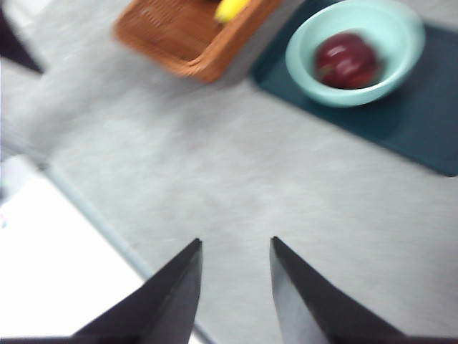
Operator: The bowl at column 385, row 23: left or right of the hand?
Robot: right
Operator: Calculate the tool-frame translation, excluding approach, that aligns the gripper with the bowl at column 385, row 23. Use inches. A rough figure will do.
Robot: Go 6 in to the right and 4 in up.
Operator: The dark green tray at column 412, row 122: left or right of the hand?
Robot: right
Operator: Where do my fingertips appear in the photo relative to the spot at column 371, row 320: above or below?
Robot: In the photo, the fingertips are above the spot at column 371, row 320.
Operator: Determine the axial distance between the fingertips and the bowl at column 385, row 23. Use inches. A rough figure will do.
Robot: 10 in more.
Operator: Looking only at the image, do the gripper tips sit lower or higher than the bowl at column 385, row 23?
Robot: In the image, the gripper tips appear lower than the bowl at column 385, row 23.
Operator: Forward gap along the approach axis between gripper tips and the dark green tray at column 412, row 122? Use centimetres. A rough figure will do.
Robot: Close to 22 cm.
